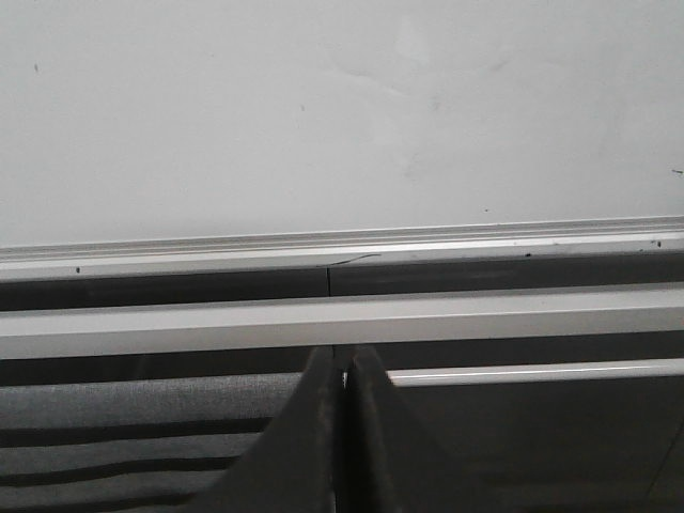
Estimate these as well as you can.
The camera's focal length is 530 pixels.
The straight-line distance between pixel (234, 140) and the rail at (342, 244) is 6.7 centimetres.
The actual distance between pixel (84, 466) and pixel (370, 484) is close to 32.6 centimetres.
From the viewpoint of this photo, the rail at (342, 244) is 24.1 centimetres away.
